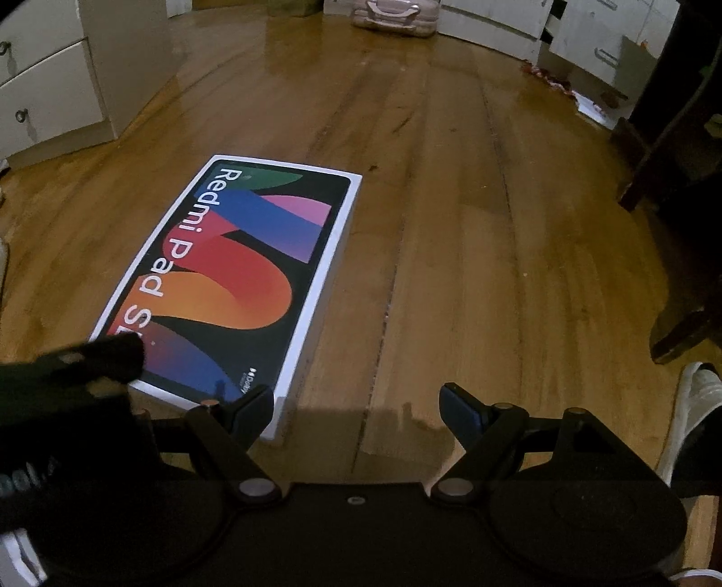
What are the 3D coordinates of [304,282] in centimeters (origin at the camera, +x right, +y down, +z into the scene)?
(-3.9, -2.4, 25.6)

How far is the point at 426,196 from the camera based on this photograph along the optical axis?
38.6 centimetres

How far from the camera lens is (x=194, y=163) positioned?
15.05 inches

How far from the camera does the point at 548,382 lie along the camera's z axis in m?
0.281

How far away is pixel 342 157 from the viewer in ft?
1.335

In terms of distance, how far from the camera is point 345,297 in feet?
0.992

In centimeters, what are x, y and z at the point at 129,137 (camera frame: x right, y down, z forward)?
(-38.1, -29.7, 41.3)

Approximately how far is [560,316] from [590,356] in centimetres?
5.7

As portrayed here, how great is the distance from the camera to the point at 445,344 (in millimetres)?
290

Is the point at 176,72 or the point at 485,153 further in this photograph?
the point at 176,72

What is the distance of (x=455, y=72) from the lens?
657mm

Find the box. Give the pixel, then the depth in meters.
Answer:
(235,280), 0.251 meters

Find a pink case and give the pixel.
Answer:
[392,14]

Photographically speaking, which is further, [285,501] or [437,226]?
[437,226]

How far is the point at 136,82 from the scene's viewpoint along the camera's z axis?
16.01 inches

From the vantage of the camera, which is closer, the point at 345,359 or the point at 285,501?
the point at 285,501

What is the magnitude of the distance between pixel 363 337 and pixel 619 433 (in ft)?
0.953

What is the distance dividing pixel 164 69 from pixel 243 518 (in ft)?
2.697

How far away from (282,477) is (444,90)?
0.729m
